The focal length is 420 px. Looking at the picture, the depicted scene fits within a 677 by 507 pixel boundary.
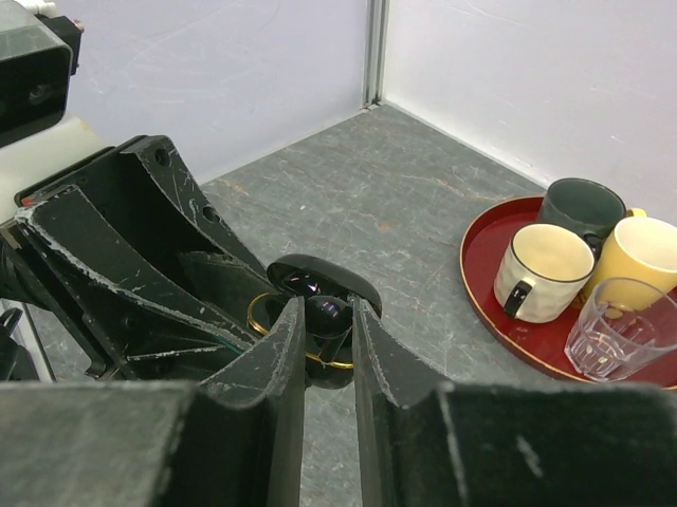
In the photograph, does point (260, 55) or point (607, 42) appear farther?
point (260, 55)

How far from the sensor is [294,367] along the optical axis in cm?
8.7

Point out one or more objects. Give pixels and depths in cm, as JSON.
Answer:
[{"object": "black earbud", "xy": [330, 317], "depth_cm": 14.2}]

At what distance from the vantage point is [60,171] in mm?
166

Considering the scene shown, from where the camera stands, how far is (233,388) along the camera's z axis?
75mm

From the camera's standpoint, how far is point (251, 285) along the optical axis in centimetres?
19.3

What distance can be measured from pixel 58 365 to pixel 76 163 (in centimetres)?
37.9

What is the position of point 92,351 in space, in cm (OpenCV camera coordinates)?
(-11.0, 4.4, 18.5)

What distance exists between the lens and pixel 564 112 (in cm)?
61.6

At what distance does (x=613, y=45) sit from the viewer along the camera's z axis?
0.530m

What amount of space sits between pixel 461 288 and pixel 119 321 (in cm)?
43.0

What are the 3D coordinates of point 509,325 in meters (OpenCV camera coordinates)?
(0.202, 0.084, 0.480)

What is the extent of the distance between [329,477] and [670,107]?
59.5 cm

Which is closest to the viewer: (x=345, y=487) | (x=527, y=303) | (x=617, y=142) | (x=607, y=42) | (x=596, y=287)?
(x=345, y=487)

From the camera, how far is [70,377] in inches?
17.43

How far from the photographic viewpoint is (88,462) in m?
0.030

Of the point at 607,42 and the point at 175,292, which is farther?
the point at 607,42

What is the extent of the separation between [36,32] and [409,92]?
77.3 cm
